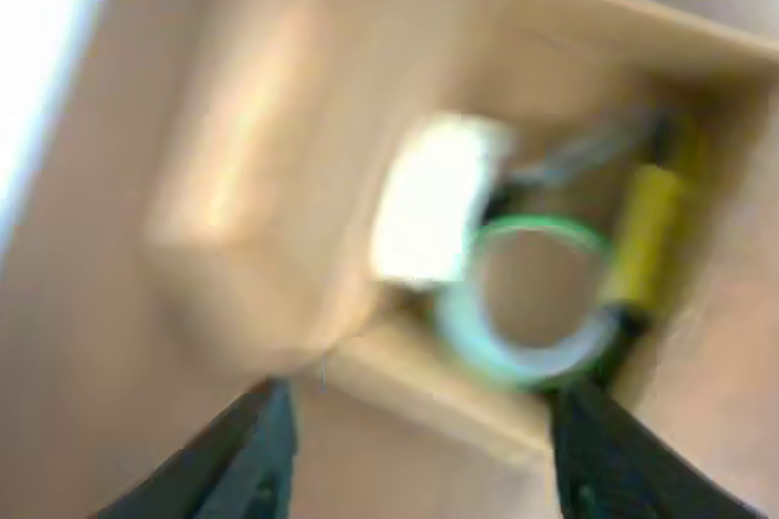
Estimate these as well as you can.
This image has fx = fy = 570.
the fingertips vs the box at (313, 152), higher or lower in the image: lower
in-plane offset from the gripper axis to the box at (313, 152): 8.1 centimeters left; 6.4 centimeters down
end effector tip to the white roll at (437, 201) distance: 20.4 centimeters
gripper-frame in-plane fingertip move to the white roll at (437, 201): 0.2 centimeters right; 5.6 centimeters down
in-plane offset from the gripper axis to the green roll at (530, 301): 5.8 centimeters right; 13.2 centimeters down
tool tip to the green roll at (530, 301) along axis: 21.4 centimeters
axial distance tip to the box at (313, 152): 28.8 centimeters
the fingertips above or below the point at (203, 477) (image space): above
